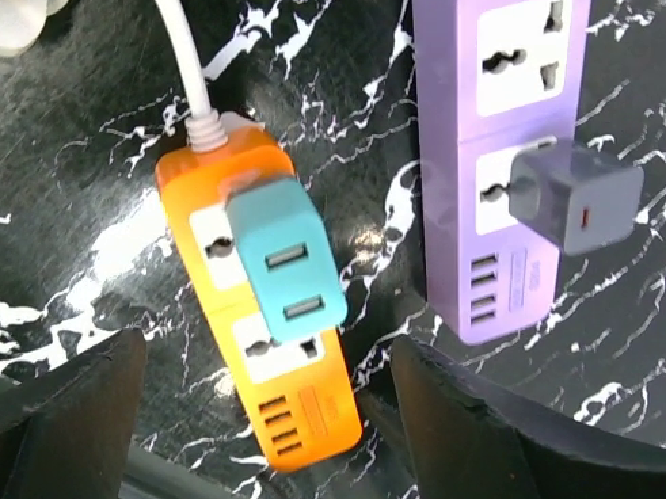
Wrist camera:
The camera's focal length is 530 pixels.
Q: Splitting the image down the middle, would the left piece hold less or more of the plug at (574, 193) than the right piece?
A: Less
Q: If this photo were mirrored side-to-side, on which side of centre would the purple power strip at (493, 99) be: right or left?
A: Left
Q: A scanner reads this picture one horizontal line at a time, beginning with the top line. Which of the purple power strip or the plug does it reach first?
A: The purple power strip
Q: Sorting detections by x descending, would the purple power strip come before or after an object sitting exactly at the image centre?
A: Before
